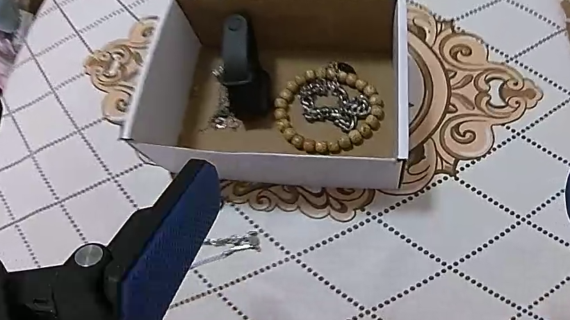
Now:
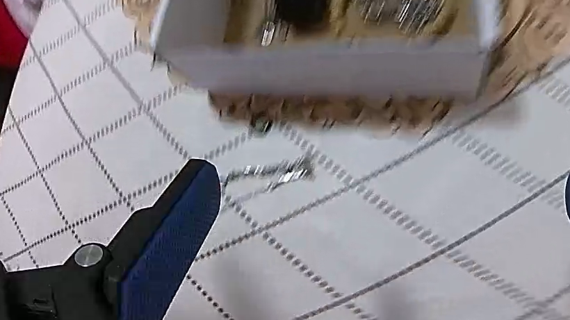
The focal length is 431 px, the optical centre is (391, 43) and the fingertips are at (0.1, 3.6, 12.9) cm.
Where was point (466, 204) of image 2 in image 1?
[386, 275]
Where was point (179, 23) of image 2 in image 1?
[146, 116]
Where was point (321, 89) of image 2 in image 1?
[265, 179]
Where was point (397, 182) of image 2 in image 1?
[328, 256]
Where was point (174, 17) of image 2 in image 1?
[143, 112]
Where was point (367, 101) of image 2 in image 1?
[303, 190]
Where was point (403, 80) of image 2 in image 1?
[333, 178]
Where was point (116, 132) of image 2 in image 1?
[86, 195]
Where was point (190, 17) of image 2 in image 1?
[155, 111]
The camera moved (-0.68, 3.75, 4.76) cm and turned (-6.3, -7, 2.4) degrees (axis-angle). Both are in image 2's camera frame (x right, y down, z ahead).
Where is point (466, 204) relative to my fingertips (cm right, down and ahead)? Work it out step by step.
Same point in image 1: (386, 275)
Lens distortion: too large to triangulate
Depth by eye ≈ 22.5 cm
Right of the camera ≈ 4.1 cm
Down from the camera ≈ 8.9 cm
From the fingertips = (right, down, depth) − fingertips = (4.1, 8.9, 22.5) − (0.1, 3.6, 12.9) = (4.0, 5.3, 9.6) cm
If I closed now, would that point be between the fingertips? no
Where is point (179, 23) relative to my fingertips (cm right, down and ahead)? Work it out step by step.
Same point in image 1: (146, 116)
Lens distortion: too large to triangulate
Depth by eye ≈ 23.5 cm
Right of the camera ≈ -12.7 cm
Down from the camera ≈ -1.2 cm
From the fingertips = (right, down, depth) − fingertips = (-12.7, -1.2, 23.5) − (0.1, 3.6, 12.9) = (-12.8, -4.8, 10.6) cm
If I closed now, would that point be between the fingertips? no
